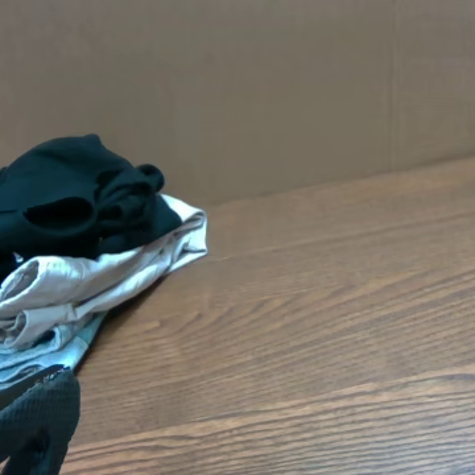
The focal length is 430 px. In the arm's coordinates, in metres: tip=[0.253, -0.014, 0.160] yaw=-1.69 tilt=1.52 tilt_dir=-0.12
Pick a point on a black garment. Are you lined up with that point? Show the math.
Black garment: at (29, 210)
Where the gripper would land if lowered straight down: below the image
Error right in the image: about -0.198 m
Error up in the image: about 0.222 m
Image right, in the arm's axes = (cos(yaw), sin(yaw)) = (cos(-1.69), sin(-1.69)) = (-0.119, -0.993)
Image up, in the arm's axes = (-sin(yaw), cos(yaw)) = (0.993, -0.119)
Move = error right * image right + error up * image up = -0.198 * (-0.119, -0.993) + 0.222 * (0.993, -0.119) = (0.244, 0.170) m
New position = tip + move = (0.253, -0.014) + (0.244, 0.170) = (0.497, 0.156) m
Distance to move = sqrt(0.244^2 + 0.170^2) = 0.297 m
Lined up (within 0.02 m)? 0.297 >= 0.02, so no
